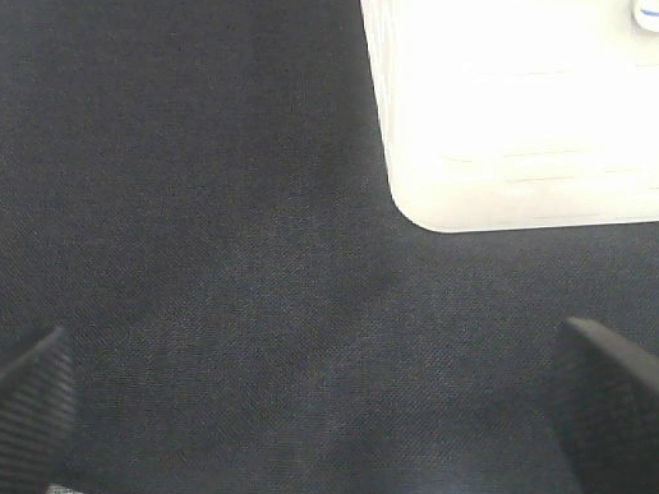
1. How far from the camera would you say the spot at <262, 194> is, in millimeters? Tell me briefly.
397 millimeters or so.
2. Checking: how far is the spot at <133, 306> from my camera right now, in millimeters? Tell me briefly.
Looks like 356 millimeters.
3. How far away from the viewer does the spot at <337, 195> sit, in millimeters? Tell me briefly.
Maybe 398 millimeters.
